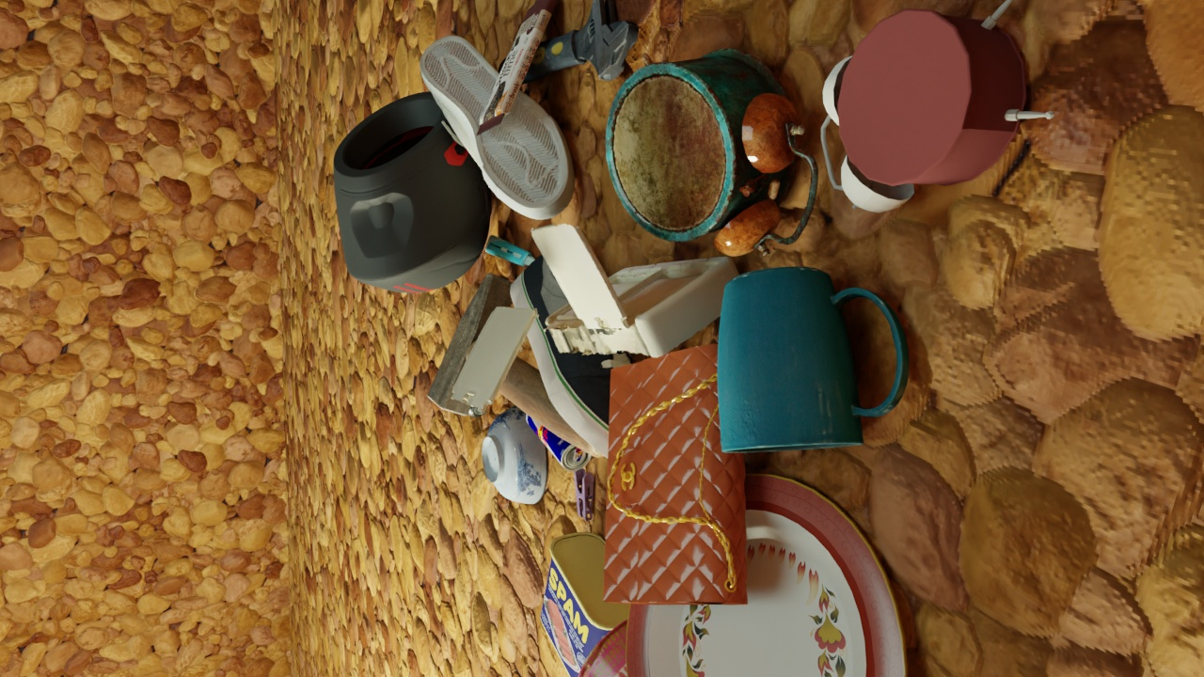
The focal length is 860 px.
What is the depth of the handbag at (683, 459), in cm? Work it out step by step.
Opposite edges: (676, 351), (676, 604)
Physical size: about 17.8 cm
Size in pixels = 604 - 351 = 253 px
Distance from the camera = focal length * physical size / size in pixels = 860 * 17.8 / 253 = 60.5 cm
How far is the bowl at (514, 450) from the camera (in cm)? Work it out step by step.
Opposite edges: (514, 407), (514, 502)
Physical size: about 10.6 cm
Size in pixels = 502 - 407 = 95 px
Distance from the camera = focal length * physical size / size in pixels = 860 * 10.6 / 95 = 96.0 cm
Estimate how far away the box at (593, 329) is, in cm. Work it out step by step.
Opposite edges: (466, 356), (736, 271)
Physical size: about 19.8 cm
Size in pixels = sqrt((736 - 466)^2 + (356 - 271)^2) = 283 px
Distance from the camera = focal length * physical size / size in pixels = 860 * 19.8 / 283 = 60.2 cm
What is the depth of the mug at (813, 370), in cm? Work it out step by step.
Opposite edges: (717, 359), (908, 359)
Physical size: about 11.2 cm
Size in pixels = 908 - 717 = 191 px
Distance from the camera = focal length * physical size / size in pixels = 860 * 11.2 / 191 = 50.4 cm
